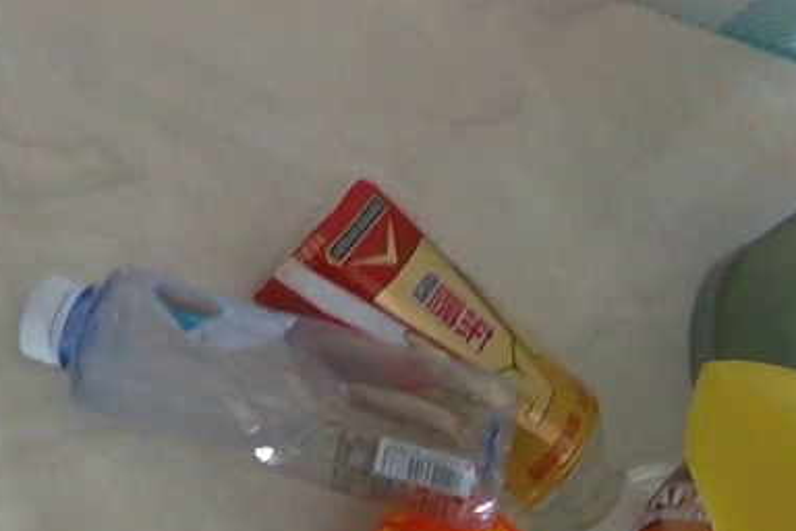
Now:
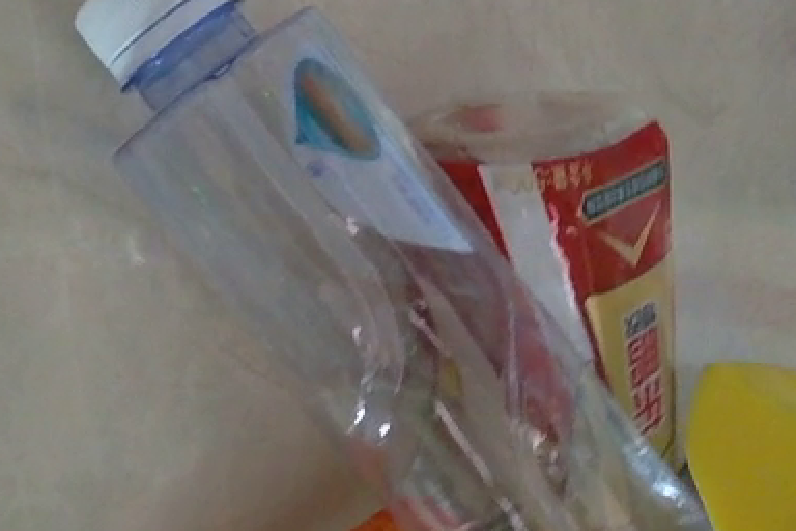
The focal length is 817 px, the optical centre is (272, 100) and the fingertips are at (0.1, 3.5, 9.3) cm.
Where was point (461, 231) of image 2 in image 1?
[284, 316]
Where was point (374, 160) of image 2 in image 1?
[222, 313]
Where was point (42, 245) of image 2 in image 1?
[84, 475]
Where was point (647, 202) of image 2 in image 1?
[380, 224]
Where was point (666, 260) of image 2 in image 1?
[422, 243]
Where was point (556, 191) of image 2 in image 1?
[310, 260]
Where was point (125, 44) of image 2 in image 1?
[45, 347]
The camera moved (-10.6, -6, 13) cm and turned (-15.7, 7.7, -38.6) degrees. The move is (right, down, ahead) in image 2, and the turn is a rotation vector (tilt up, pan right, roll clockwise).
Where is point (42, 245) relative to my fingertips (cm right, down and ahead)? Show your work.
Same point in image 1: (84, 475)
Lens distortion: small
Corrected for the turn = (84, 475) rotated by (15.7, -7.7, 38.6) degrees = (-138, 29)
Shift in y = 29 - 245 = -216 px
Pixels from centre = 29 - 100 = -71 px
Depth = (focal length · move down - pixels from centre · move ahead) / shift = (817 · (-6) - (-71) · 13) / (-216) = (-4902 - (-923)) / (-216) = -3979 / (-216) = 18.4 cm
Right of the camera = (x - centre x) · depth / focal length = (42 - 272) · 18.4 / 817 = -5.2 cm
Down from the camera = (y - centre y) · depth / focal length = (245 - 100) · 18.4 / 817 = 3.3 cm
From the fingertips = (right, down, depth) - fingertips = (-5.2, 3.3, 18.4) - (0.1, 3.5, 9.3) = (-5.3, -0.2, 9.1) cm
Would the fingertips close on that exact spot? no
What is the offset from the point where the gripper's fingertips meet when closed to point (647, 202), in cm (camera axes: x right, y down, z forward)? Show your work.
Same point in image 1: (380, 224)
Lens distortion: small
Corrected for the turn = (380, 224) rotated by (15.7, -7.7, 38.6) degrees = (250, 19)
Shift in x = 250 - 647 = -397 px
Pixels from centre = 250 - 272 = -22 px
Depth = (focal length · move right - pixels from centre · move ahead) / shift = (817 · (-10.6) - (-22) · 13) / (-397) = (-8660.2 - (-286)) / (-397) = -8374.2 / (-397) = 21.1 cm
Right of the camera = (x - centre x) · depth / focal length = (647 - 272) · 21.1 / 817 = 9.7 cm
Down from the camera = (y - centre y) · depth / focal length = (202 - 100) · 21.1 / 817 = 2.6 cm
From the fingertips = (right, down, depth) - fingertips = (9.7, 2.6, 21.1) - (0.1, 3.5, 9.3) = (9.6, -0.9, 11.8) cm
Would the fingertips close on that exact spot? no
